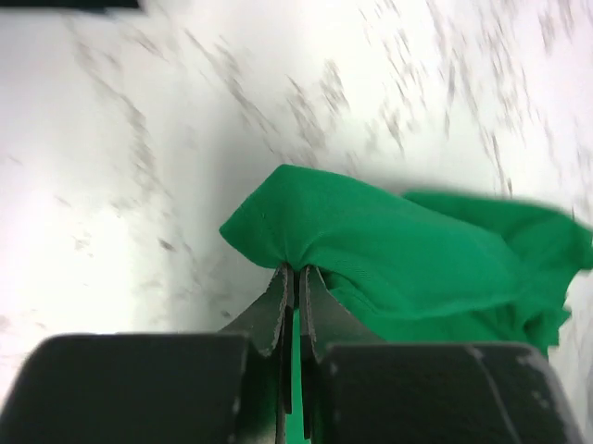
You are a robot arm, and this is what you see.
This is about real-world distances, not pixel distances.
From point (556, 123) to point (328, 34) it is 13.5 inches.
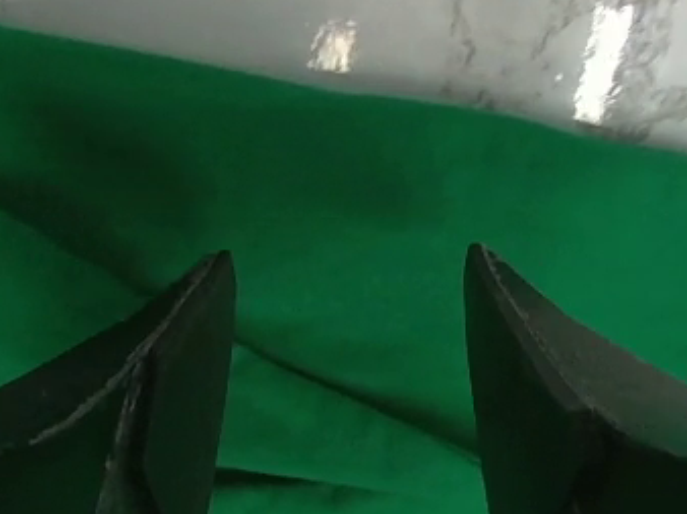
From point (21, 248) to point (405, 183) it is 3.0 inches.
